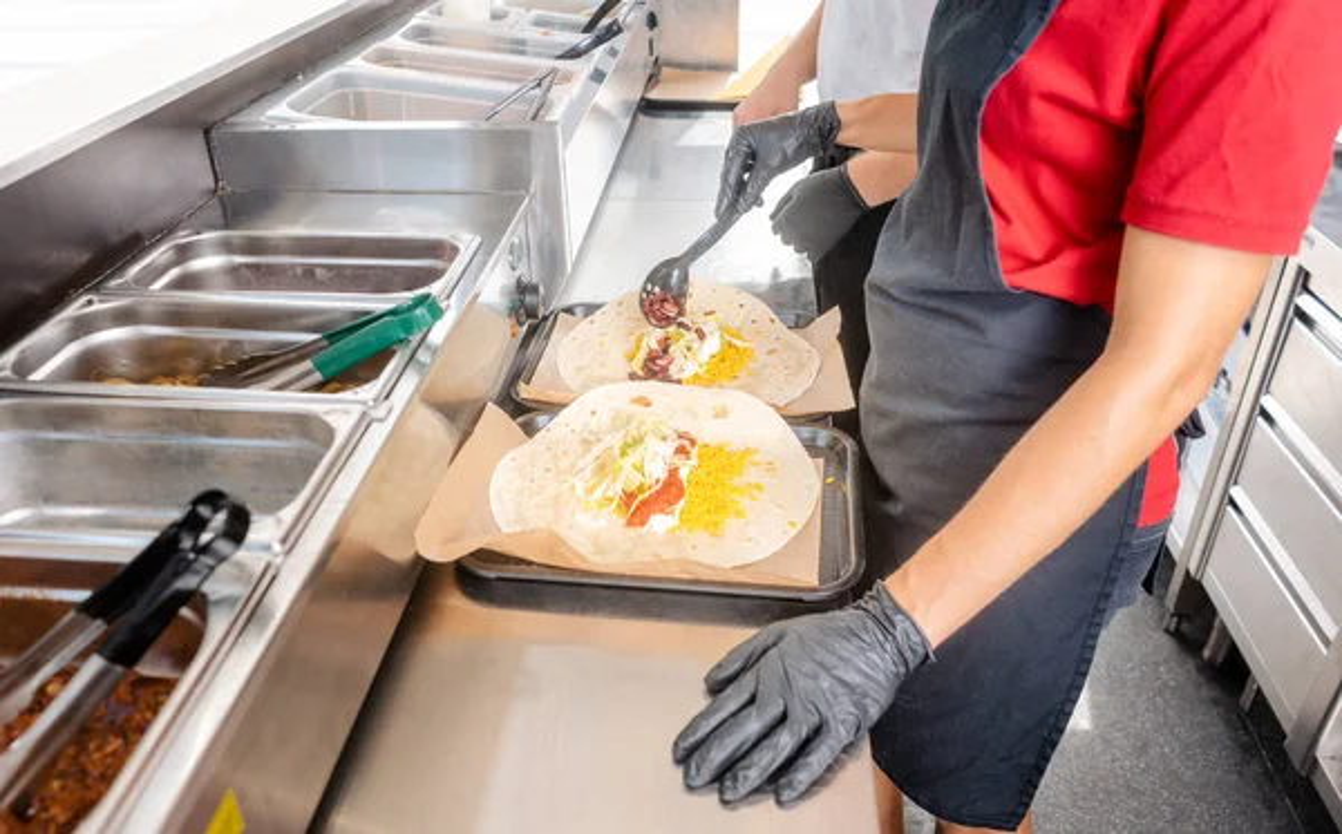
### How wide is the metal tongs at [327, 349], for grasping purposes (meters)?
0.039 m

### Does the width of the black latex glove at [799, 698] exceed 0.06 m?
yes

### What distance is the metal baking tray at [830, 533] from the camera at (meters)?
1.200 m

### Out of the parchment paper at [477, 526] and the black latex glove at [799, 698], which one is the farther away?
the parchment paper

### Now find how far the parchment paper at [477, 526] is from the metal tongs at [327, 349]. Answer in meters.
0.208 m

